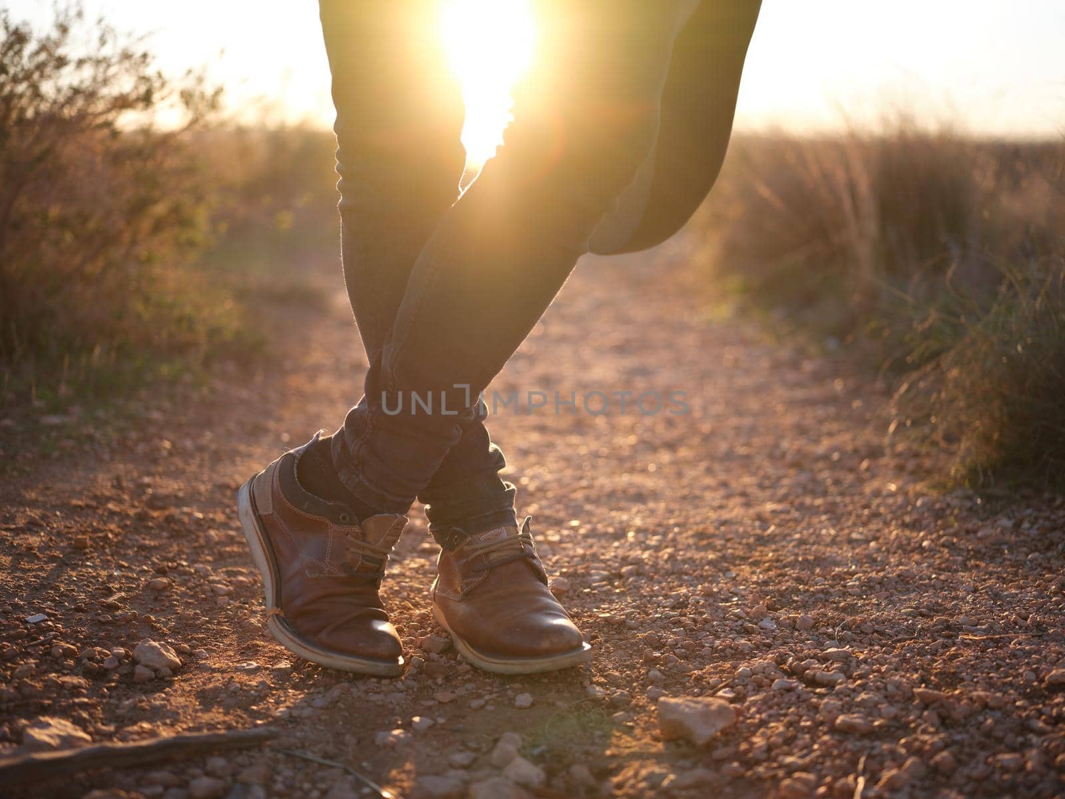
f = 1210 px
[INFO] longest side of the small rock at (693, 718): 0.07 m
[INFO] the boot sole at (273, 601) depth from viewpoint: 1.32 m
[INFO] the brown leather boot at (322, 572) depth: 1.31 m
